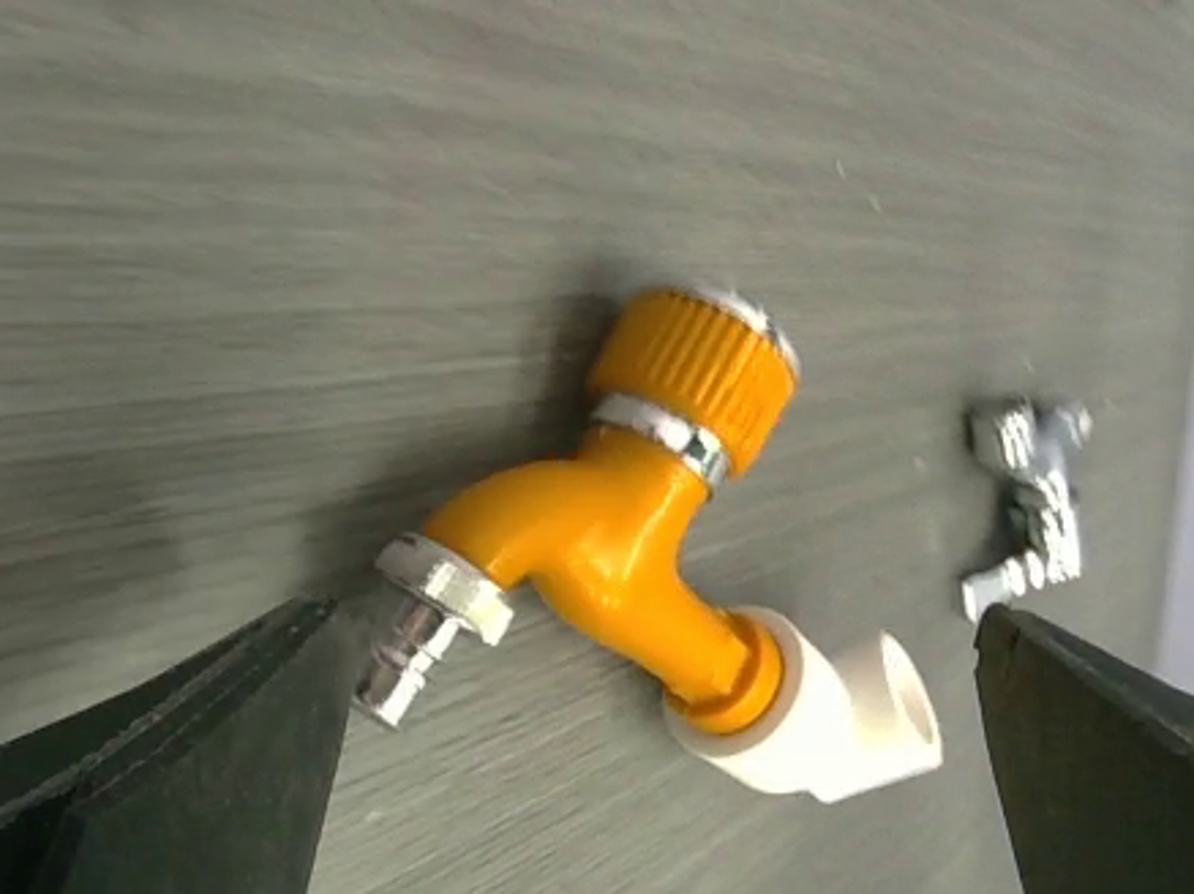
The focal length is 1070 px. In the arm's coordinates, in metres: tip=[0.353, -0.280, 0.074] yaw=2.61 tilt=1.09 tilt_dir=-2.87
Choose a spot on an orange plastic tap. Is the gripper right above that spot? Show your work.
Orange plastic tap: pixel (606, 535)
Going straight down, the gripper lands at: (465, 585)
Error right in the picture: about 0.029 m
Error up in the picture: about 0.003 m
Picture right, in the arm's axes = (cos(yaw), sin(yaw)) = (cos(2.61), sin(2.61)) = (-0.862, 0.507)
Picture up, in the arm's axes = (-sin(yaw), cos(yaw)) = (-0.507, -0.862)
Move = error right * picture right + error up * picture up = 0.029 * (-0.862, 0.507) + 0.003 * (-0.507, -0.862) = (-0.027, 0.012) m
Target = tip + move = (0.353, -0.280) + (-0.027, 0.012) = (0.326, -0.268) m
Length of the move = sqrt((-0.027)^2 + 0.012^2) = 0.030 m
Lined up (within 0.02 m)? 0.030 >= 0.02, so no
